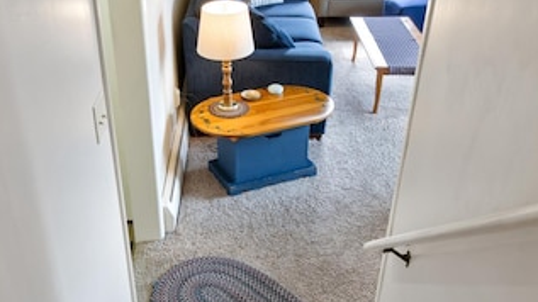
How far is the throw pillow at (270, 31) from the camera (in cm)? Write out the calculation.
Edge pixels: (249, 11), (293, 46)
True size ≈ 39.6 cm
Size in the image = sqrt((293 - 249)^2 + (46 - 11)^2) = 56 px
Focal length ≈ 580 px
Depth = focal length * true size / size in the image = 580 * 39.6 / 56 = 410.1 cm
